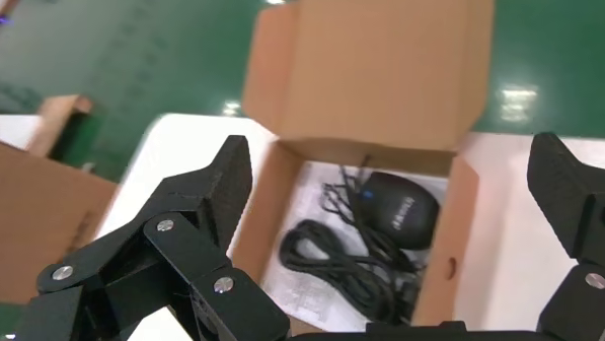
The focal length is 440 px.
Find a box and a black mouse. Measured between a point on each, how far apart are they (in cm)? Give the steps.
Box: at (367, 86), depth ≈ 43.1 cm
Black mouse: at (399, 208), depth ≈ 37.6 cm
Offset across the image ≈ 11.1 cm
Depth offset = 43.1 - 37.6 = 5.5 cm
Straight-line distance = √(offset across the image² + depth offset²) = √(11.1² + 5.5²) = 12.4 cm
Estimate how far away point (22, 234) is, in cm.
122.9
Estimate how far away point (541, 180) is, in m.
0.14
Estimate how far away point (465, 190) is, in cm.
36.2
